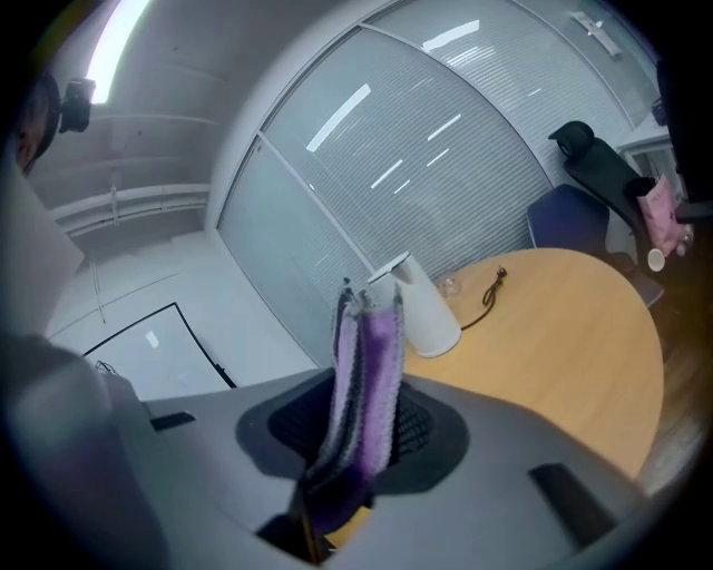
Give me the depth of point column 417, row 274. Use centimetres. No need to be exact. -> 36 cm
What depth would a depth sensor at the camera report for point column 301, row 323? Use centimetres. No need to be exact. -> 142 cm
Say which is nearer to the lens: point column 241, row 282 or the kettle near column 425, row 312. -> The kettle near column 425, row 312
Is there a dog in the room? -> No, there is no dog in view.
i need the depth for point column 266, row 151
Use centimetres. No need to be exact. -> 97 cm
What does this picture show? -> It is a wide fisheye view of an office-like room, with a gripper in front of a rounded table holding a tall container and a cable, and chairs and a glass partition behind.
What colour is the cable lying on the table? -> The cable is black.
